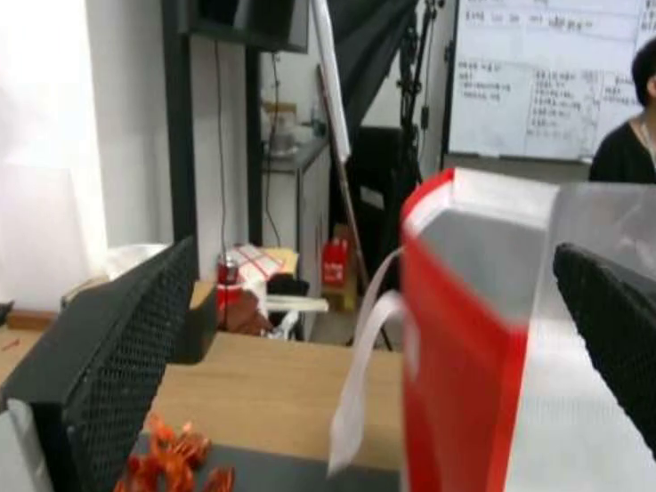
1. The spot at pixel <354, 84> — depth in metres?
1.25
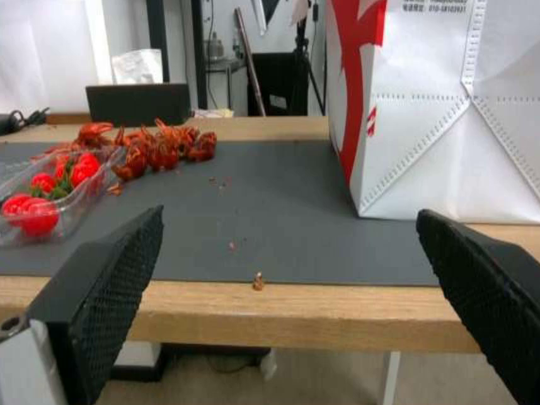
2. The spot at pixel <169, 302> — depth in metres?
0.23
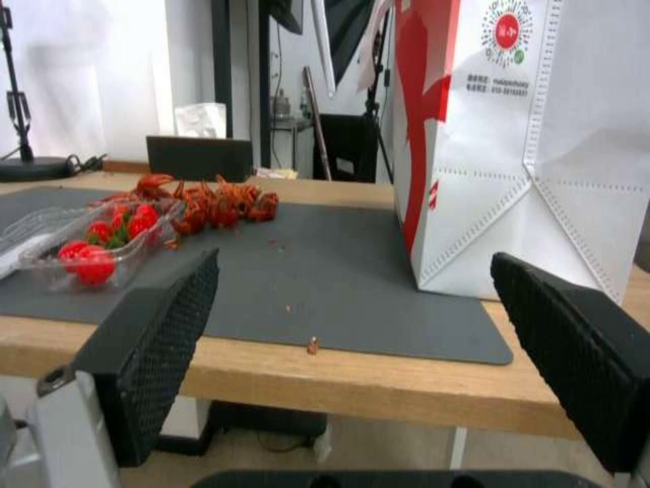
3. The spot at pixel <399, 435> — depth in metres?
1.26
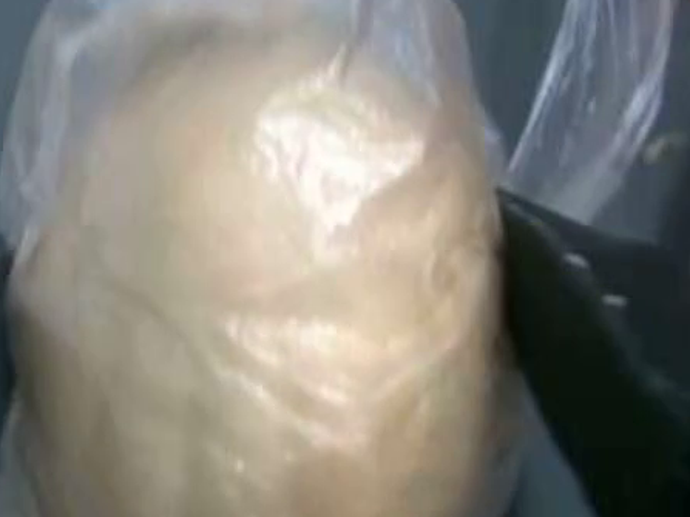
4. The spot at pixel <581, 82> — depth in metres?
0.16
